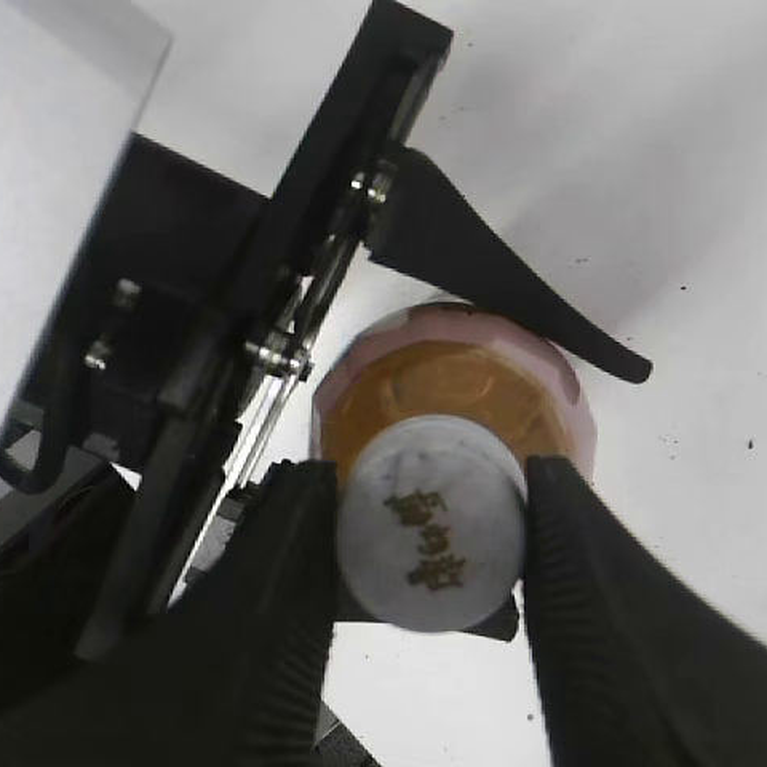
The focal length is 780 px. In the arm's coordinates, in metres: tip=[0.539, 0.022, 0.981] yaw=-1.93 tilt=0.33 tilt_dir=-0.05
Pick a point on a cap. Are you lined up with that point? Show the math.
Cap: pixel (433, 524)
Going straight down, the gripper lands at: (434, 518)
Error right in the picture: about 0.001 m
Error up in the picture: about 0.003 m
Picture right, in the arm's axes = (cos(yaw), sin(yaw)) = (cos(-1.93), sin(-1.93)) = (-0.352, -0.936)
Picture up, in the arm's axes = (-sin(yaw), cos(yaw)) = (0.936, -0.352)
Move = error right * picture right + error up * picture up = 0.001 * (-0.352, -0.936) + 0.003 * (0.936, -0.352) = (0.002, -0.002) m
Goal = tip + move = (0.539, 0.022) + (0.002, -0.002) = (0.541, 0.020) m
Length of the move = sqrt(0.002^2 + (-0.002)^2) = 0.003 m
Lined up (within 0.02 m)? 0.003 < 0.02, so yes
